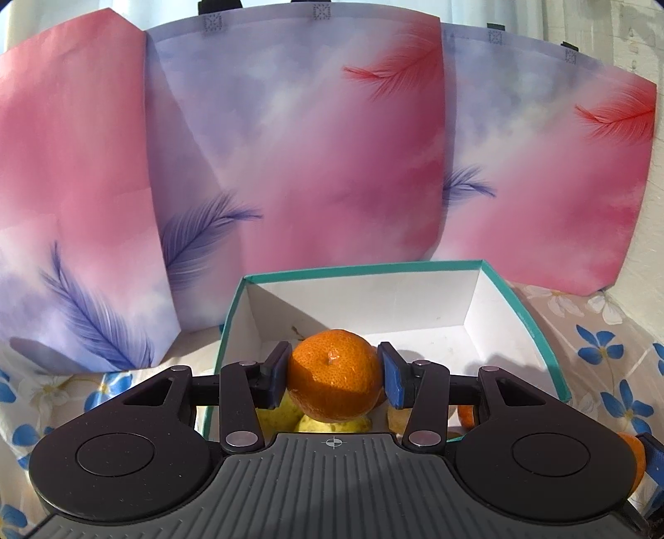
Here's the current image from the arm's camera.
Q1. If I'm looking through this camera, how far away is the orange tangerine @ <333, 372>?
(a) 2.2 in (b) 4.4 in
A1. b

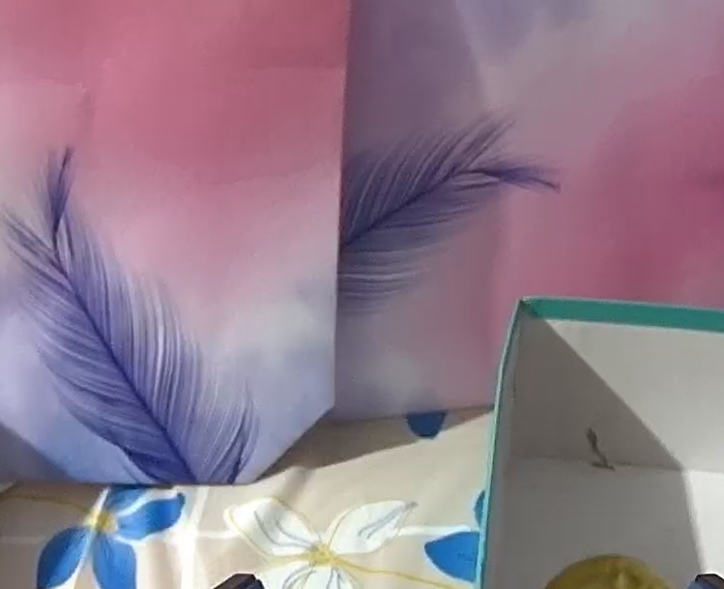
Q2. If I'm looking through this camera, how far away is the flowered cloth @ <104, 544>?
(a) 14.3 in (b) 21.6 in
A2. a

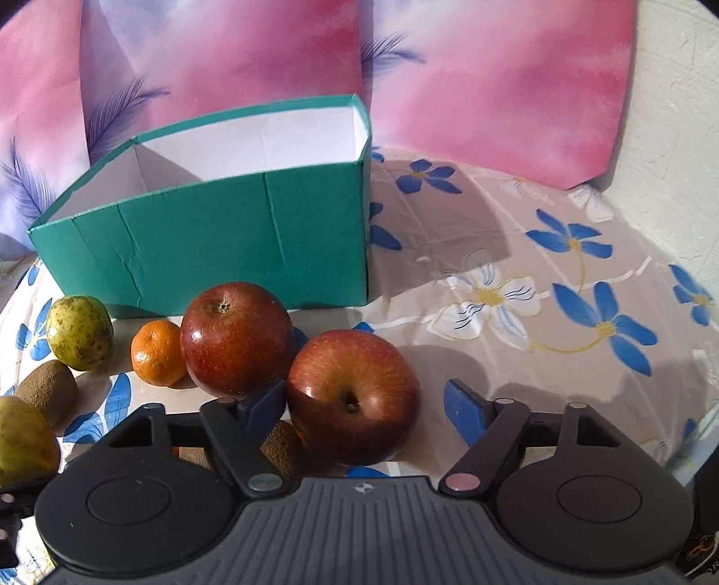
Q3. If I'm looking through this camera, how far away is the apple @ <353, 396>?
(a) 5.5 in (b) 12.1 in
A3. a

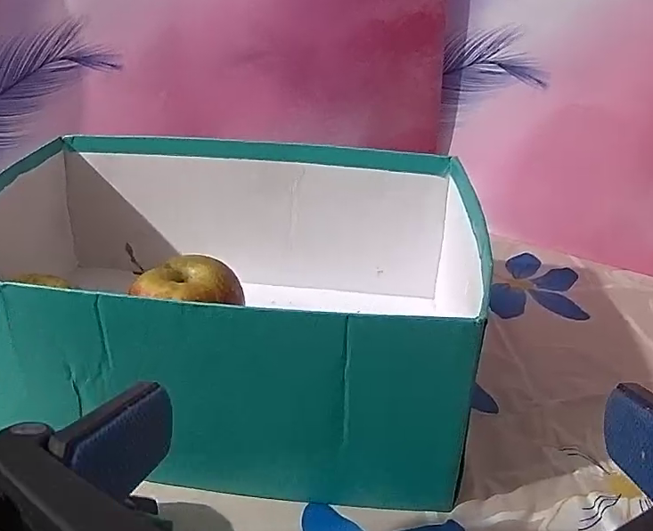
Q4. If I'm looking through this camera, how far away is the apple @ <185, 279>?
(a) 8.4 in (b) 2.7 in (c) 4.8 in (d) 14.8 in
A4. d

